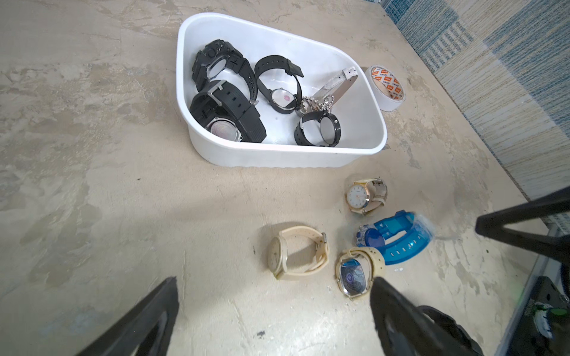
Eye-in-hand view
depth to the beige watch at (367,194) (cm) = 24.3
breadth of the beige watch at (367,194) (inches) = 1.6
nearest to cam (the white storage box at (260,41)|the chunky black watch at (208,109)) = chunky black watch
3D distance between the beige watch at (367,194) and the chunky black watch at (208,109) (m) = 0.201
